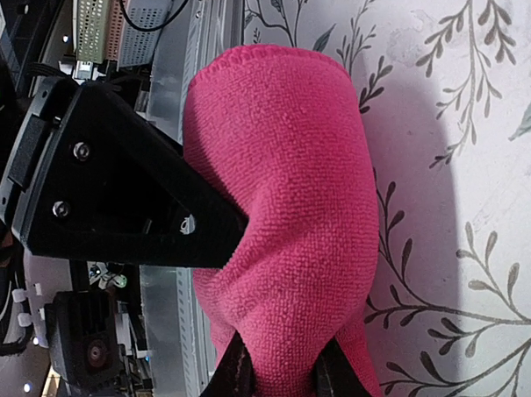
How far to go forward till I'm level with the hot pink towel at (274, 136)?
=> about 1.7 centimetres
By how much, and which way, is the hot pink towel at (274, 136) off to the side of the gripper?
=> left: 0.3 centimetres
